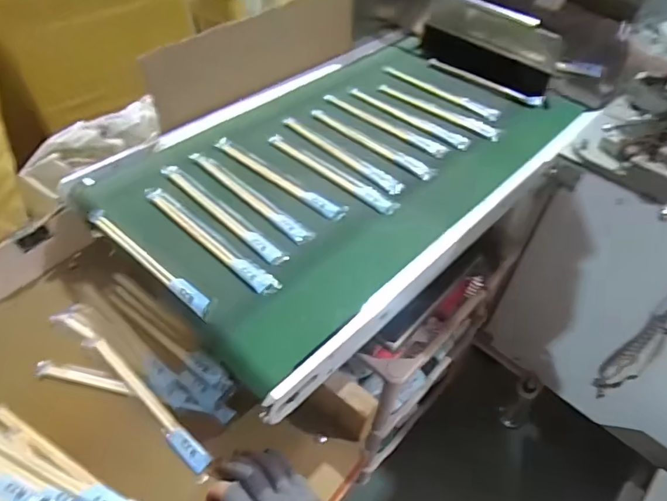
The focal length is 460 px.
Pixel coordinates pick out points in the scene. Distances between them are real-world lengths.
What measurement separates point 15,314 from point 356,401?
47.7 centimetres

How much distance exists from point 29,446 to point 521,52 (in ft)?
2.89

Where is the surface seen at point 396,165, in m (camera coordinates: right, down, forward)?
(0.086, -0.117, 0.637)

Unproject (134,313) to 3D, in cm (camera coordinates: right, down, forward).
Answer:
(-25.8, 8.1, 60.1)

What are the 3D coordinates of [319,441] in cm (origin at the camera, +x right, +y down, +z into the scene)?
(-1.6, 20.9, 51.0)

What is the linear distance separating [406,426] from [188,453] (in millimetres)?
565

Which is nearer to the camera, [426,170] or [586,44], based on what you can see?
[426,170]

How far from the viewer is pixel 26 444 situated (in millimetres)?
473

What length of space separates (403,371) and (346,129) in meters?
0.35

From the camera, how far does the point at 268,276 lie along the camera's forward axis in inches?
19.93

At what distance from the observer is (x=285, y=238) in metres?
0.55

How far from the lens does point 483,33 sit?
81.6 cm

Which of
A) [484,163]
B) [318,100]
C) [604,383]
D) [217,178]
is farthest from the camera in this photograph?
[604,383]

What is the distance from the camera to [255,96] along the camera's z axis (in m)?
0.76

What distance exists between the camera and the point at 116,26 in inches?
38.60

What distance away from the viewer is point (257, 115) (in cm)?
71.7

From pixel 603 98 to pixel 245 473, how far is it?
0.79 meters

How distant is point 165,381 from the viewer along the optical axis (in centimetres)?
53.0

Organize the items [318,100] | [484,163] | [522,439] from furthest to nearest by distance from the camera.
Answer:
[522,439], [318,100], [484,163]

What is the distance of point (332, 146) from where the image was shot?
0.66 metres

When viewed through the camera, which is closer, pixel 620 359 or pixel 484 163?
pixel 484 163

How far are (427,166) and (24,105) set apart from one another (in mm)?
861

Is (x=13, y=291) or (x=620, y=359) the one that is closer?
(x=13, y=291)
